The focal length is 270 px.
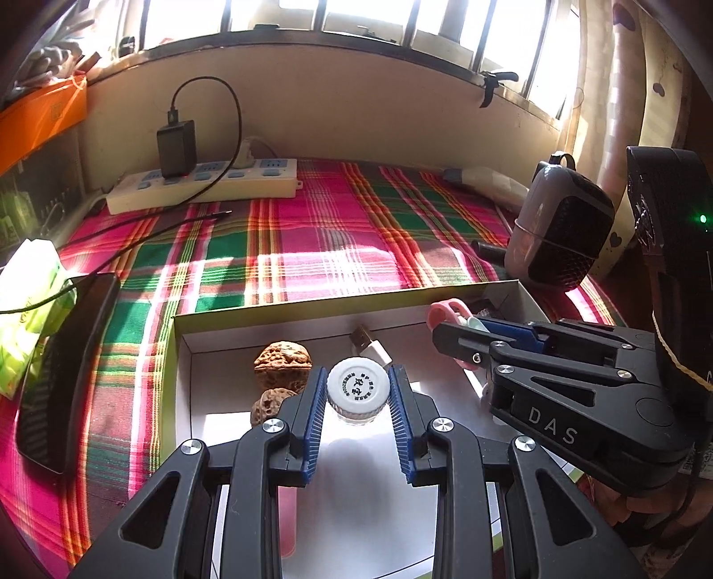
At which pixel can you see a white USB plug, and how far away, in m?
[372,345], 0.151 m

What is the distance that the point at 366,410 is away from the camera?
10.5 centimetres

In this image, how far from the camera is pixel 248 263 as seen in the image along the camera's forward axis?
207 millimetres

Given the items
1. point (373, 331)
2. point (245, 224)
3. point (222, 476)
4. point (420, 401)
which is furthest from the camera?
point (245, 224)

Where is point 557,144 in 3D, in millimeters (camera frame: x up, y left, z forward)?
(375, -478, 441)

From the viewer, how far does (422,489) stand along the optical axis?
0.382 ft

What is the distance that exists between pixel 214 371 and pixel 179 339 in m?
0.03

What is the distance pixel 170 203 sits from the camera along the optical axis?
25.3cm

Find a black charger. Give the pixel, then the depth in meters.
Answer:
(177, 149), 0.232 meters

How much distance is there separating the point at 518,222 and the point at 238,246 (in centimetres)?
26.4

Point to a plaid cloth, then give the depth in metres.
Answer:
[321, 232], 0.254 metres

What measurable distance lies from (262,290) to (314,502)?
0.14 meters

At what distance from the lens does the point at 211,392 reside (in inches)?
5.18

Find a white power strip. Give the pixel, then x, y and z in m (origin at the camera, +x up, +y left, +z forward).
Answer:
(202, 181), at (0.137, 0.175, 0.255)

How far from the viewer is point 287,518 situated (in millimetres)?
95

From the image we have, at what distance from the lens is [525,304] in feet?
0.62

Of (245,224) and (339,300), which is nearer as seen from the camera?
(339,300)

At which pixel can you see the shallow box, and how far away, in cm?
(178, 352), 12.3 cm

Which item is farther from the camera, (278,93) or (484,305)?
(278,93)

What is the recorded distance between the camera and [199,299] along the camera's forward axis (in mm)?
175

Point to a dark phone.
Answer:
(63, 370)

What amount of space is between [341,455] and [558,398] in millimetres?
104

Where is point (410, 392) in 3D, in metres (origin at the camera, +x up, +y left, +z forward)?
(-0.034, -0.021, 0.099)
